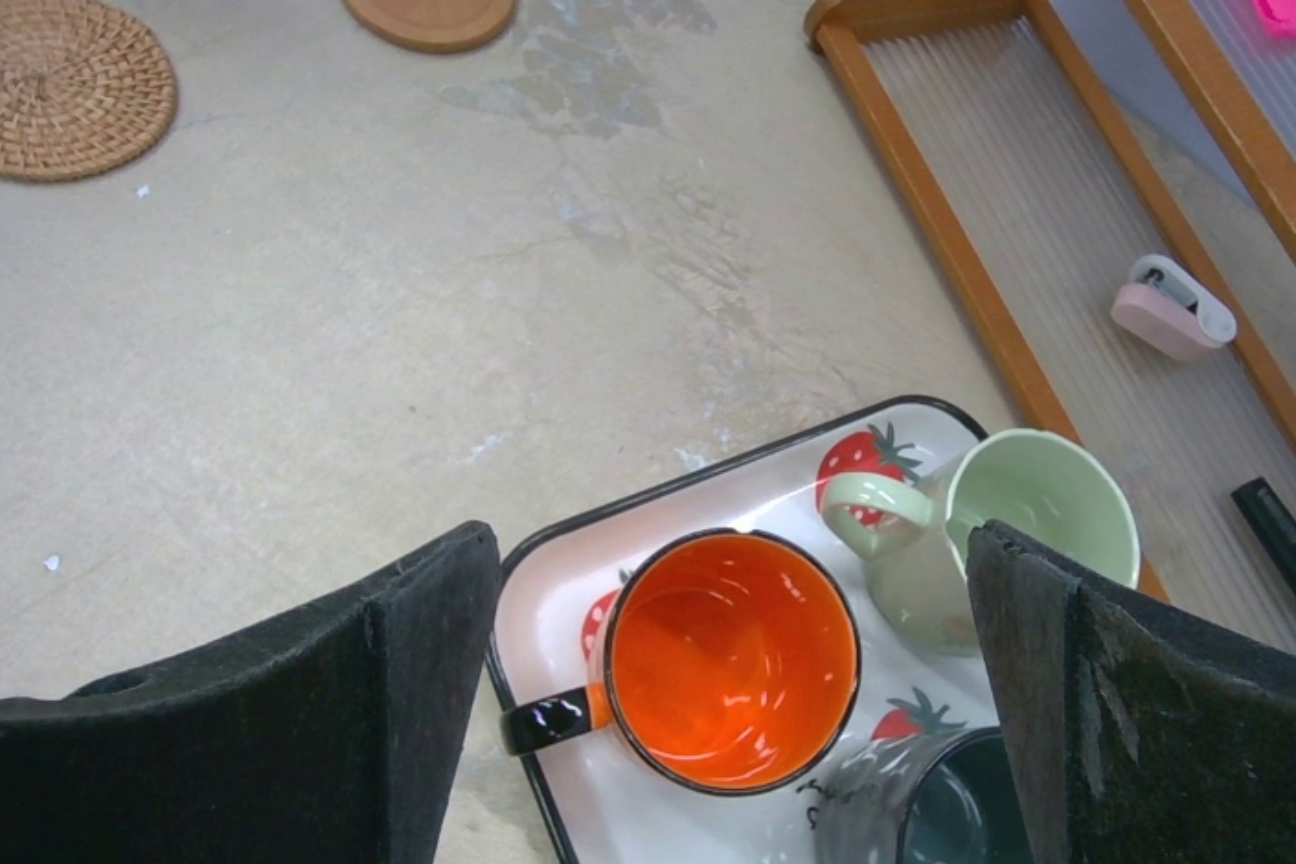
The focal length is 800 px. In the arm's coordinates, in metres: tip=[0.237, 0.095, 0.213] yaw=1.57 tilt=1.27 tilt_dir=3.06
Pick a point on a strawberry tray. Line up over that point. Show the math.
Strawberry tray: at (636, 828)
Where the gripper would land: (613, 658)
Error right in the picture ≈ 0.014 m
Error up in the picture ≈ -0.065 m
Picture right, in the arm's axes = (cos(yaw), sin(yaw)) = (cos(1.57), sin(1.57)) = (0.001, 1.000)
Picture up, in the arm's axes = (-sin(yaw), cos(yaw)) = (-1.000, 0.001)
Move = error right × picture right + error up × picture up = 0.014 × (0.001, 1.000) + (-0.065) × (-1.000, 0.001) = (0.065, 0.014) m
Target = tip + move = (0.237, 0.095) + (0.065, 0.014) = (0.302, 0.109) m
Distance to move = √(0.065² + 0.014²) = 0.066 m
Lined up to begin with (within 0.02 m)? 0.066 ≥ 0.02, so no
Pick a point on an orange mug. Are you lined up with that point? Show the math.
Orange mug: at (728, 648)
Where the gripper would land: (613, 658)
Error right in the picture ≈ 0.049 m
Error up in the picture ≈ 0.006 m
Picture right, in the arm's axes = (cos(yaw), sin(yaw)) = (cos(1.57), sin(1.57)) = (0.001, 1.000)
Picture up, in the arm's axes = (-sin(yaw), cos(yaw)) = (-1.000, 0.001)
Move = error right × picture right + error up × picture up = 0.049 × (0.001, 1.000) + 0.006 × (-1.000, 0.001) = (-0.006, 0.049) m
Target = tip + move = (0.237, 0.095) + (-0.006, 0.049) = (0.231, 0.144) m
Distance to move = √((-0.006)² + 0.049²) = 0.049 m
Lined up (within 0.02 m)? 0.049 ≥ 0.02, so no
